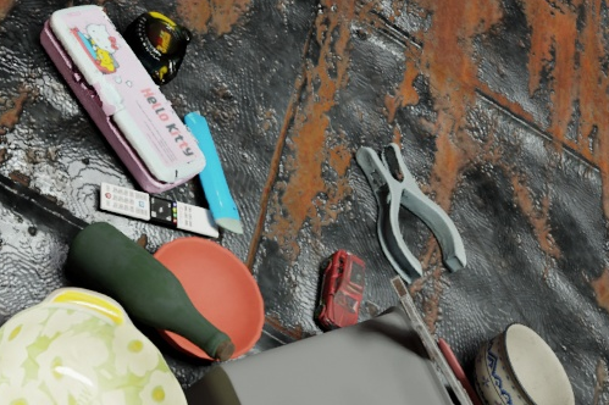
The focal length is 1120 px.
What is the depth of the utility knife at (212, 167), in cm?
110.4
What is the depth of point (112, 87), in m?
1.052
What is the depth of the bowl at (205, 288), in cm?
101.7
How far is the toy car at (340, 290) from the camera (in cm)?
111.9
